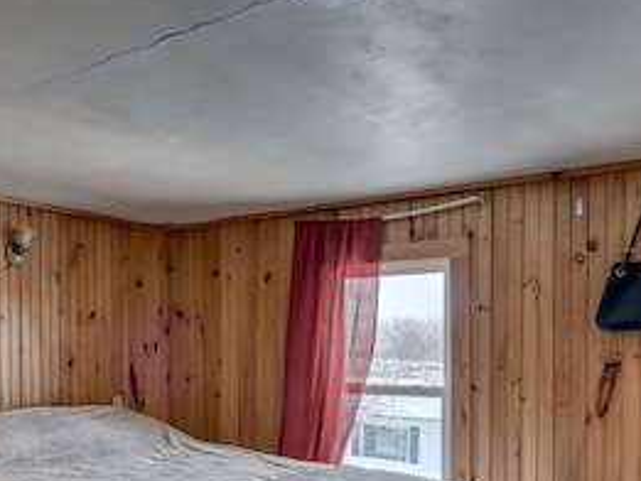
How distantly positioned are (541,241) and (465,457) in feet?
3.57

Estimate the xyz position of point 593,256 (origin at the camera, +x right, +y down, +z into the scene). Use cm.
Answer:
(116, 10, 355)

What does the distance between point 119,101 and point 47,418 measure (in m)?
1.77

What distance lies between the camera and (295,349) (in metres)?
4.09

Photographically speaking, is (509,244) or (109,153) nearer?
(109,153)

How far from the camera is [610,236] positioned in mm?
3525

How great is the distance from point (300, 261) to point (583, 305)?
1433 mm

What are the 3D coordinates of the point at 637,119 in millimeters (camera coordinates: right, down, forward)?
(1053, -390, 2890)

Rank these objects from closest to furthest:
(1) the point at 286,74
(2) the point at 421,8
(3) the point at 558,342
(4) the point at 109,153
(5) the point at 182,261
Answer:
1. (2) the point at 421,8
2. (1) the point at 286,74
3. (4) the point at 109,153
4. (3) the point at 558,342
5. (5) the point at 182,261

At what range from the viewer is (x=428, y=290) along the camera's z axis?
397cm

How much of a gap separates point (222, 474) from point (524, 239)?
5.94 ft

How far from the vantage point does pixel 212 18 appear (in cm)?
185

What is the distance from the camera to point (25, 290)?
376cm

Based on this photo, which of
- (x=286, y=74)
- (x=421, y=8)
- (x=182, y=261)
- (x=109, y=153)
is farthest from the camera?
(x=182, y=261)

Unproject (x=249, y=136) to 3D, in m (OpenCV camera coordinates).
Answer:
(-0.29, -0.39, 2.84)

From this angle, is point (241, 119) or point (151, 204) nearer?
point (241, 119)

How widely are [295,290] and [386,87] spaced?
193 cm

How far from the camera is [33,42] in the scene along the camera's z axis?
190 cm

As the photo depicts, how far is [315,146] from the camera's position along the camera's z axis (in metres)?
3.02

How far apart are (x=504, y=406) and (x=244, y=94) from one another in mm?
2093

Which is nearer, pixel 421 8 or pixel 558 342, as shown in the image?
pixel 421 8

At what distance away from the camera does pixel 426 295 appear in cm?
397

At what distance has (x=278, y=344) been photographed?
14.0ft
